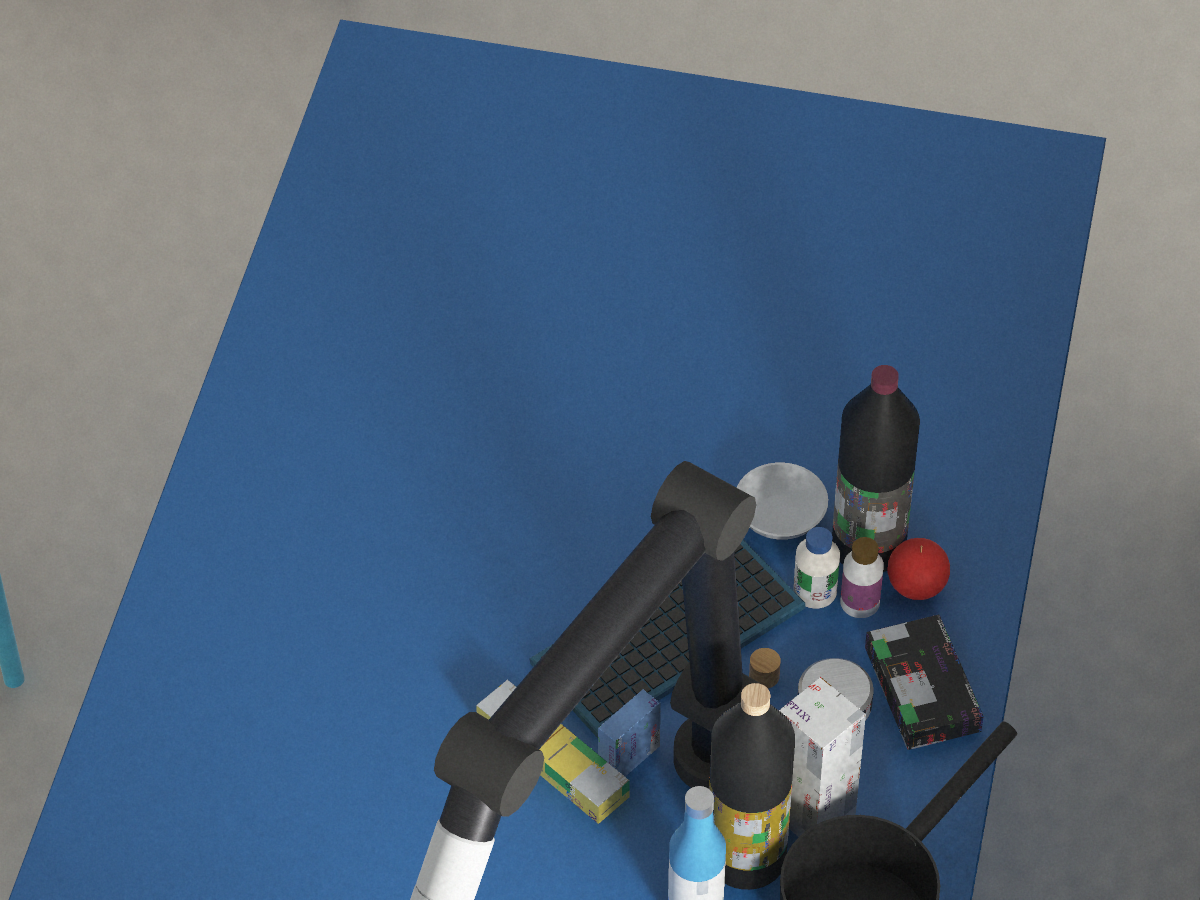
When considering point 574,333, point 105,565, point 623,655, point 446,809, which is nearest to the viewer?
point 446,809

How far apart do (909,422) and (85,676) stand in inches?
54.42

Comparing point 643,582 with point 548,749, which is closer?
point 643,582

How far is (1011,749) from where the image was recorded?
463.4 centimetres

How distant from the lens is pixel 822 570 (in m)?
3.965

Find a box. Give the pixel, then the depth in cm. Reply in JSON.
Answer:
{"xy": [824, 755], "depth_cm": 367.0}

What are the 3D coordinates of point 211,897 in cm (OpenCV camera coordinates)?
(-42.4, 48.8, 378.2)

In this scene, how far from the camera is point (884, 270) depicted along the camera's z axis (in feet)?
14.259

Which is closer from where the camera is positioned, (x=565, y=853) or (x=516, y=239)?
(x=565, y=853)

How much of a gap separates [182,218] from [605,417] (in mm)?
1254

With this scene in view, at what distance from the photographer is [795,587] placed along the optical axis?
401.7 cm

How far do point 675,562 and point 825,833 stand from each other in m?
0.475

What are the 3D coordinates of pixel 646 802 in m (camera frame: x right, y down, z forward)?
(0.052, 0.392, 3.856)

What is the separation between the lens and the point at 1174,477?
16.142ft

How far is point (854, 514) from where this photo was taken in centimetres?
397.4

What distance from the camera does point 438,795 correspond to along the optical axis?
3863 mm

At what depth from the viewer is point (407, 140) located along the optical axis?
4.488 m

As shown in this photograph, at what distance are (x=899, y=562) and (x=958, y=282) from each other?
493mm
